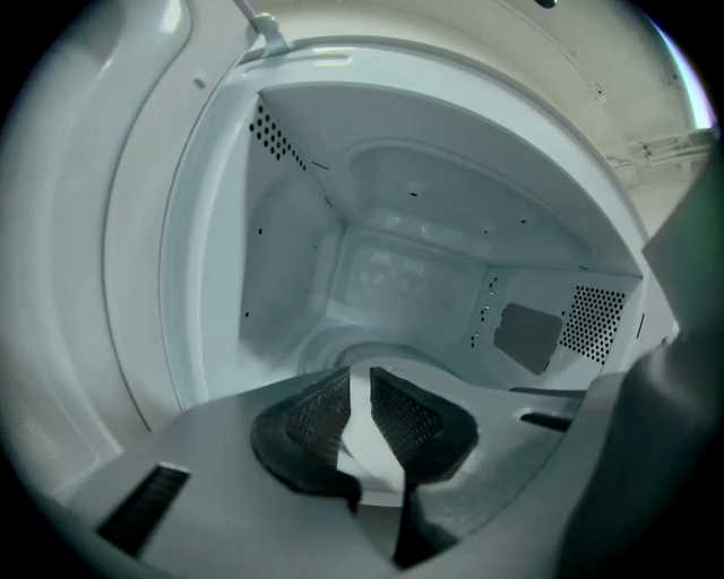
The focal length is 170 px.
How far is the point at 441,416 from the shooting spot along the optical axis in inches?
2.03

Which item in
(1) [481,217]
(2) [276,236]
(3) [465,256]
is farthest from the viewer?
(3) [465,256]

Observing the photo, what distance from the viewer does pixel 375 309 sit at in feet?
1.043

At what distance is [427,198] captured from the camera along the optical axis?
15.4 cm

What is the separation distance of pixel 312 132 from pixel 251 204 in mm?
47

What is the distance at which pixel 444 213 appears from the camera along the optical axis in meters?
0.177

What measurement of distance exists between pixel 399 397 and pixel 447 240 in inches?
9.64

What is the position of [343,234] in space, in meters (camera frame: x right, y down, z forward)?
(-0.031, -0.092, 0.290)

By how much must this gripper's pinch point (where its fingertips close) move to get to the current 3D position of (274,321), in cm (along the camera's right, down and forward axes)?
(-9.4, -1.9, 4.8)

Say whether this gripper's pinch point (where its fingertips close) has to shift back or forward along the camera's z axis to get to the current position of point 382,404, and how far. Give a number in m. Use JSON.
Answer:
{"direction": "back", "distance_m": 0.020}

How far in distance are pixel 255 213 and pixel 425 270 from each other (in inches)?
11.06

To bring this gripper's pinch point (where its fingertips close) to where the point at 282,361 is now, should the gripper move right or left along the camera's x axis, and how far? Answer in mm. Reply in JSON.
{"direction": "left", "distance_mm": 85}

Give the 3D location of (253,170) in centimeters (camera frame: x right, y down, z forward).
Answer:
(-4.9, -5.3, 6.1)

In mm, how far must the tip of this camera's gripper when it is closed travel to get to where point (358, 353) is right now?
116

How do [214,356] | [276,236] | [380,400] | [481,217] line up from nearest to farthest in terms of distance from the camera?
[214,356] → [380,400] → [276,236] → [481,217]

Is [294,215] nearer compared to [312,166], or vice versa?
[312,166]

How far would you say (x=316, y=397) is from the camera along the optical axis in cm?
6.8

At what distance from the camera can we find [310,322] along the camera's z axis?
0.251 m

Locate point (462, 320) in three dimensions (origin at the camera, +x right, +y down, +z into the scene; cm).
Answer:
(19.9, 6.7, 30.5)

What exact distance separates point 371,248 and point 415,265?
8.5 cm

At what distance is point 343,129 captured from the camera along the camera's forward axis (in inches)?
2.46

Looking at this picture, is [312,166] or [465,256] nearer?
[312,166]

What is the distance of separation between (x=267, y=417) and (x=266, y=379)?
0.299 ft

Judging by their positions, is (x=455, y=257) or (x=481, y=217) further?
(x=455, y=257)

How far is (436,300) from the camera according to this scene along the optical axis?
0.305 m

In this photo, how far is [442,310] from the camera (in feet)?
1.006

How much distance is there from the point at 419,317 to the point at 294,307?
0.223 metres
